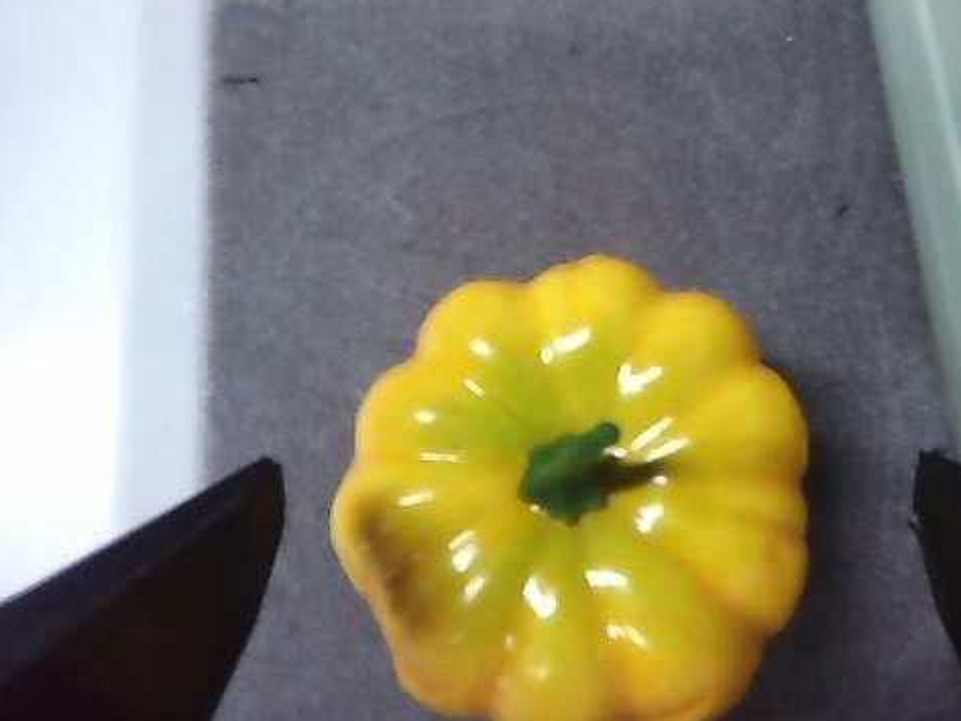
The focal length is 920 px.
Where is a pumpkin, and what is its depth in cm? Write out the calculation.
Location: (573, 493)
Endpoints: (358, 417), (797, 597)
Apparent size = sqrt((797 - 358)**2 + (597 - 417)**2) = 474 px
Actual size ~ 7.2 cm
Depth = focal length * actual size / apparent size = 920 * 7.2 / 474 = 14.0 cm
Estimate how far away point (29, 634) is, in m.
0.079
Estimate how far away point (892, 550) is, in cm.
18.6
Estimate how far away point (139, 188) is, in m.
0.211
